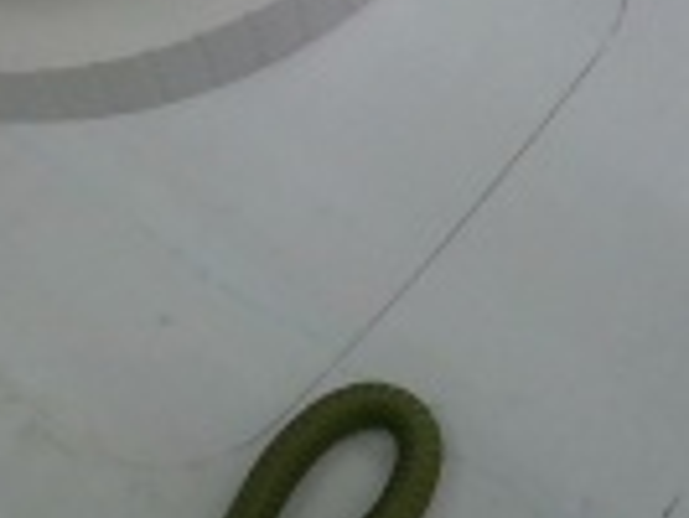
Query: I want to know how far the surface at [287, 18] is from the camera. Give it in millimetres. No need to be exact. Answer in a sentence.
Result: The surface at [287, 18] appears at a camera distance of 213mm.
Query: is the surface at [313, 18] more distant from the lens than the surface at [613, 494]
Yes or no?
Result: yes
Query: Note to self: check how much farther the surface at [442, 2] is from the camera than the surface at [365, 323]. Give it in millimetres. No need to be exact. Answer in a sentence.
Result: Taking the surface at [365, 323] as the reference, the surface at [442, 2] is farther away by 32mm.
